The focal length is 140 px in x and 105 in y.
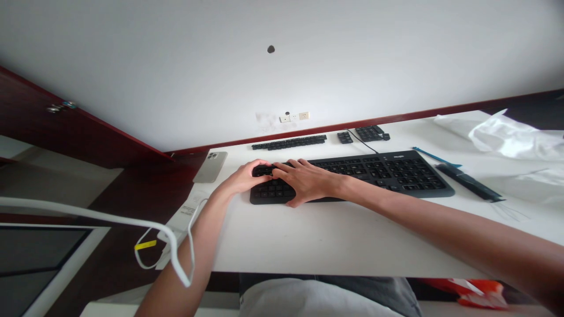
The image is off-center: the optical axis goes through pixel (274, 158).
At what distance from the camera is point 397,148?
14.46 inches

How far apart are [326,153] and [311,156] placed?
46 mm

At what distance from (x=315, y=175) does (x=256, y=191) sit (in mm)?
170

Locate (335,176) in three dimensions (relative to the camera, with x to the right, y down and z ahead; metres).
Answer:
(0.115, 0.046, 0.257)

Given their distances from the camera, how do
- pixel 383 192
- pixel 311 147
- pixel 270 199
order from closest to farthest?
pixel 383 192 → pixel 270 199 → pixel 311 147

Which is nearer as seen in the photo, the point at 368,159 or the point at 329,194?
the point at 329,194

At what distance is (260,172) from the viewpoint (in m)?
0.400

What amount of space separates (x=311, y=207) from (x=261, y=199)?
121mm

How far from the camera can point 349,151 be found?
1.273ft

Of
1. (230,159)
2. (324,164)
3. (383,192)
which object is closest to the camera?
(383,192)

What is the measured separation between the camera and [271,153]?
456 mm

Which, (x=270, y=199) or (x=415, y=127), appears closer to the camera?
(x=270, y=199)

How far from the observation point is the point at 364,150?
0.382 m

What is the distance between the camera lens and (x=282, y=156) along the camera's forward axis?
16.84 inches

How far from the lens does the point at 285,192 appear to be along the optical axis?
0.336 metres

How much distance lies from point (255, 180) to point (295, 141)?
234mm

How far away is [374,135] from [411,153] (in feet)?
0.362

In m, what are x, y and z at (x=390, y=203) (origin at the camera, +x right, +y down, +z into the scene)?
(0.179, 0.093, 0.210)

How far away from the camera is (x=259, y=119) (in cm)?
126.4

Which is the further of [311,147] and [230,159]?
[230,159]

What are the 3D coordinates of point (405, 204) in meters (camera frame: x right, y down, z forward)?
(0.198, 0.093, 0.205)

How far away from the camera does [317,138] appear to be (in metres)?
0.455

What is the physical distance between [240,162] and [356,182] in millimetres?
341
